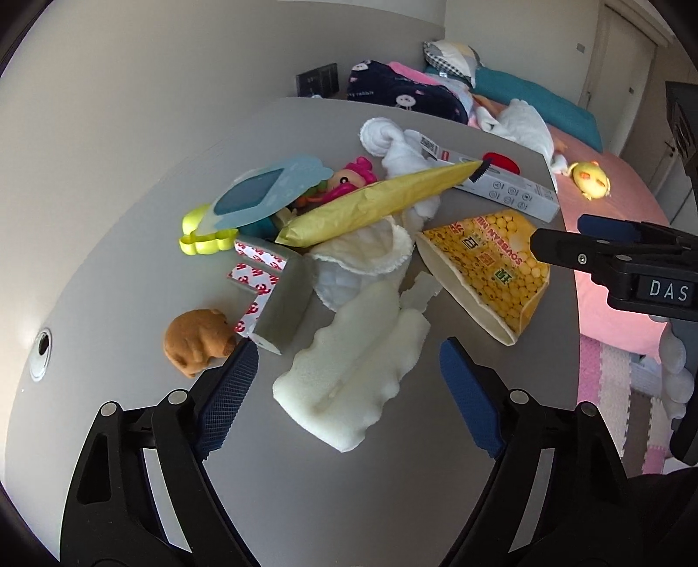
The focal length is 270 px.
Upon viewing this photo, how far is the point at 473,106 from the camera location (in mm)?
874

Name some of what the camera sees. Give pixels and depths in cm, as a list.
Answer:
- blue card (266, 192): 16.1 cm
- yellow cookie cutter (205, 240): 16.6 cm
- grey table (145, 269): 19.2 cm
- brown bear (195, 344): 13.0 cm
- long yellow wrapper (371, 205): 15.8 cm
- pink doll (353, 179): 19.7 cm

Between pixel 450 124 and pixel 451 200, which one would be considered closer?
pixel 451 200

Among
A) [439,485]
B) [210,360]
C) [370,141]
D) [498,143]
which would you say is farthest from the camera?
[498,143]

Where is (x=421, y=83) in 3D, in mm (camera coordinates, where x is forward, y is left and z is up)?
(521, -175, 478)

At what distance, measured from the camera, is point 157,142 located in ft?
0.828

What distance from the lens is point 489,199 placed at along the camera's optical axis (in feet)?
0.796

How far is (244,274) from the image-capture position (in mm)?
174

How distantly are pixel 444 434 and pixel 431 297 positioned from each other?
9.0 centimetres

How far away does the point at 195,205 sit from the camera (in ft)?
0.786

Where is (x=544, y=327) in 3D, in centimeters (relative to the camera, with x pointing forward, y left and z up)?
(16.1, -14.5, -3.7)

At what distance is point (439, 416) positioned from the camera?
0.429 ft

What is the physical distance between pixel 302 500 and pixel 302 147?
34.0cm

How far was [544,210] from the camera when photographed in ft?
0.717

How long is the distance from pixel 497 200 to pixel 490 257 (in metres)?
0.096

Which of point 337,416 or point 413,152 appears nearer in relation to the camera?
point 337,416

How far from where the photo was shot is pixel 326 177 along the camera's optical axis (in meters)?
0.146

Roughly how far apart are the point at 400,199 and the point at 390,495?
0.559 ft
